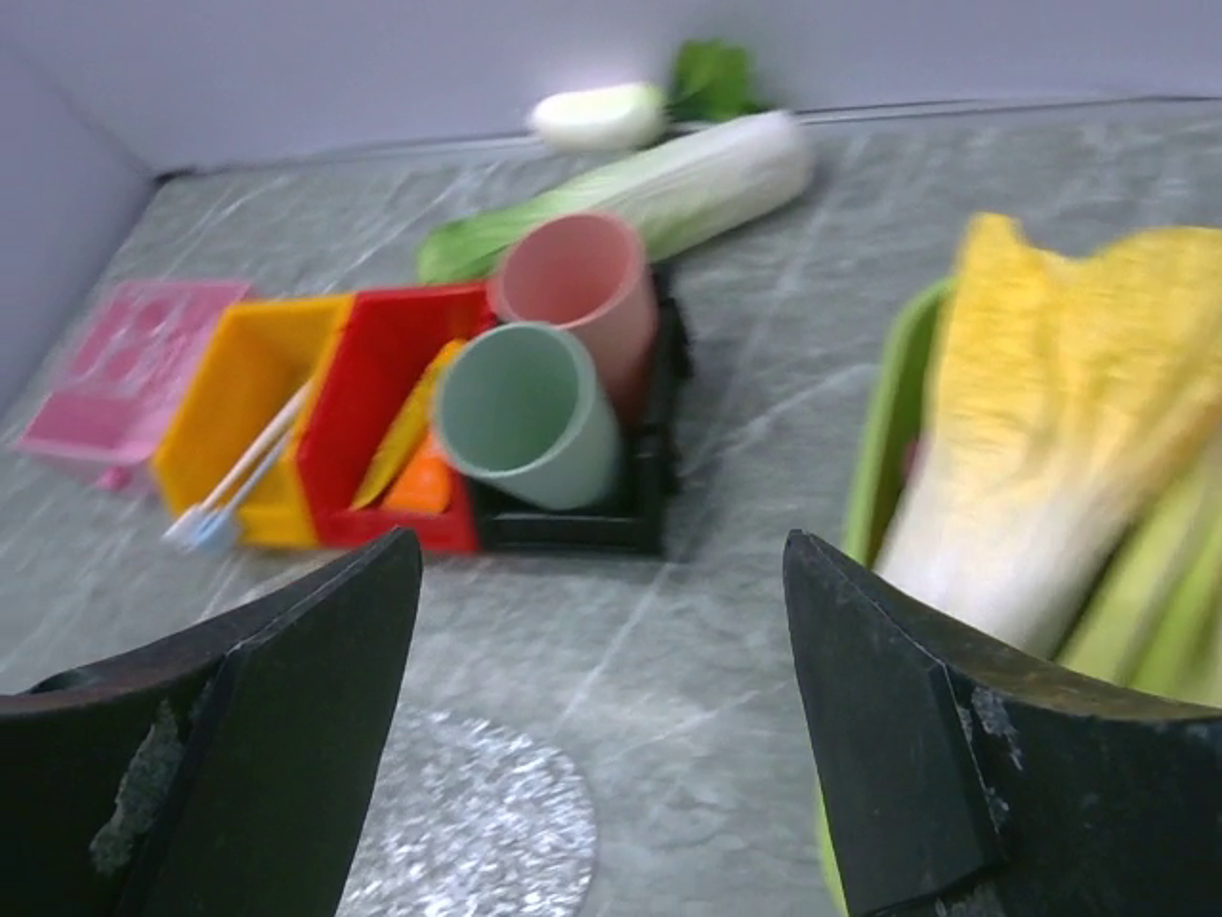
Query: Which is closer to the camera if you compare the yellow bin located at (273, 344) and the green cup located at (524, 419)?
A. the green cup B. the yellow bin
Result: A
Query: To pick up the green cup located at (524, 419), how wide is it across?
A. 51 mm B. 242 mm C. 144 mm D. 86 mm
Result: D
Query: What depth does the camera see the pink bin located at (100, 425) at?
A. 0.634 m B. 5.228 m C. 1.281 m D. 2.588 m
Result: A
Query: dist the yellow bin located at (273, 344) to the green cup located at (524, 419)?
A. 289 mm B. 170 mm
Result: A
